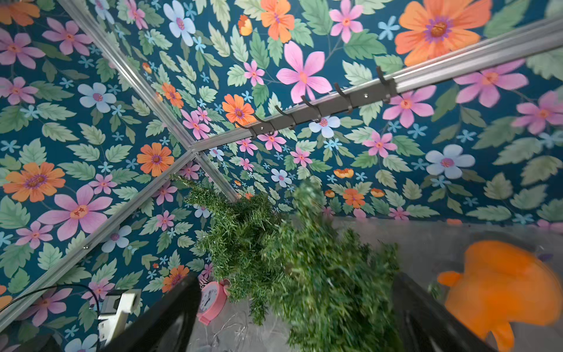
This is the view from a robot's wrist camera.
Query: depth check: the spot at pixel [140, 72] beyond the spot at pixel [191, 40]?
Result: yes
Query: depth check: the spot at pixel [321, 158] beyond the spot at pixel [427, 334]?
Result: yes
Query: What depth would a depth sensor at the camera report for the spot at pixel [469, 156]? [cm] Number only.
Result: 41.1
